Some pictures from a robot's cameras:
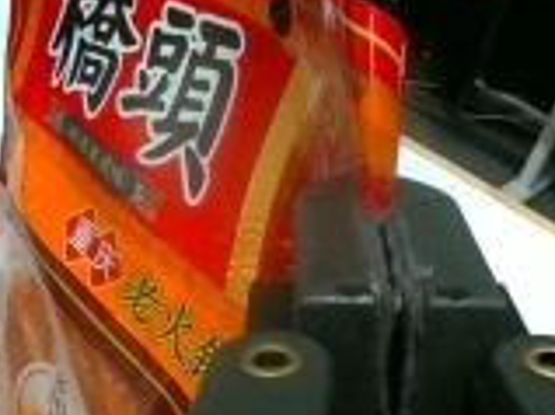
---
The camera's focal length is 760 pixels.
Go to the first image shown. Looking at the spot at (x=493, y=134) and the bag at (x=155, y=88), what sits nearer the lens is the bag at (x=155, y=88).
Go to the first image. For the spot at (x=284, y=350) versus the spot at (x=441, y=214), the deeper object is the spot at (x=441, y=214).
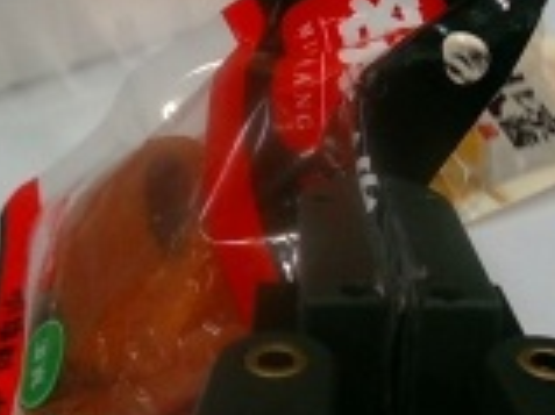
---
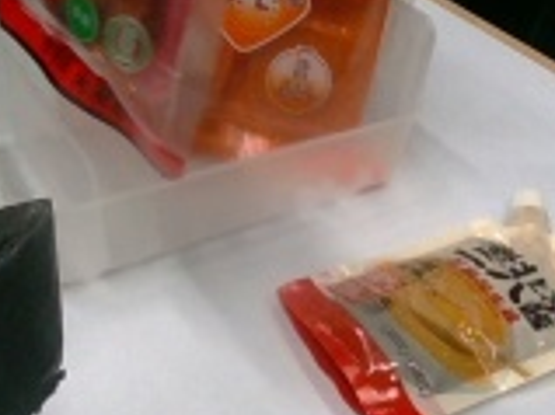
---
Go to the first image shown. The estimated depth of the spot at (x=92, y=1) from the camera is 14.9 centimeters.
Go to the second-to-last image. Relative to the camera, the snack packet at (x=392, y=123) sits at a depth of 11.2 centimeters.
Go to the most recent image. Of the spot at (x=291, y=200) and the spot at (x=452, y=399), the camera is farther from the spot at (x=291, y=200).
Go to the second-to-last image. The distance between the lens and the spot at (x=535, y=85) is 31.7 centimeters.
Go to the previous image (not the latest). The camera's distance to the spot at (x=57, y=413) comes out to 12.4 centimeters.
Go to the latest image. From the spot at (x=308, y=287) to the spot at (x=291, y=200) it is 6.2 centimeters.
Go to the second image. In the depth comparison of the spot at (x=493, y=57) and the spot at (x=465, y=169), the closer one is the spot at (x=493, y=57).
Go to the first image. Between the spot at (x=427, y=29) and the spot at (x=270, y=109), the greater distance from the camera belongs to the spot at (x=427, y=29).
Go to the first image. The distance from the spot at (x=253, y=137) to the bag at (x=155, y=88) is 2.8 centimeters.
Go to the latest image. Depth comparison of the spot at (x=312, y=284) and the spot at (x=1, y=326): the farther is the spot at (x=312, y=284).
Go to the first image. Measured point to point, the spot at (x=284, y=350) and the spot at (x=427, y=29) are 231.5 centimeters apart.
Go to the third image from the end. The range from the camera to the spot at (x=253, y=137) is 11.3 centimeters.
